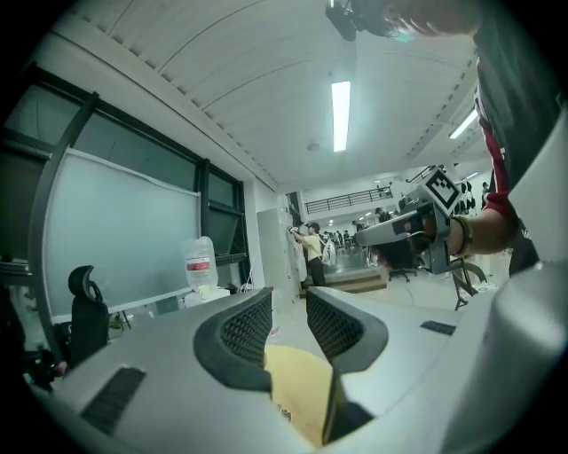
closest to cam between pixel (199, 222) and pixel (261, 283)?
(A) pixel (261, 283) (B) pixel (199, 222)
B
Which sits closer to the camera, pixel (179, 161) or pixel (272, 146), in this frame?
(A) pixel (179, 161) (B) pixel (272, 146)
A
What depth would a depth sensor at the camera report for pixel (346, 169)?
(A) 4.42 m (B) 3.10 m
B
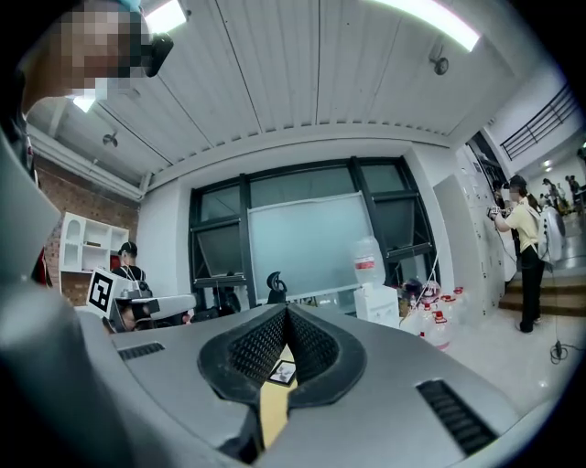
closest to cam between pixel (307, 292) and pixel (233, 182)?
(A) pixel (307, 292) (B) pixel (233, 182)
A
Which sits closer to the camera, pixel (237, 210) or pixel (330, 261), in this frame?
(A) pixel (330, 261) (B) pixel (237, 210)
A
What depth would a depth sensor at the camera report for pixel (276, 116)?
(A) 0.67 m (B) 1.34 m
B
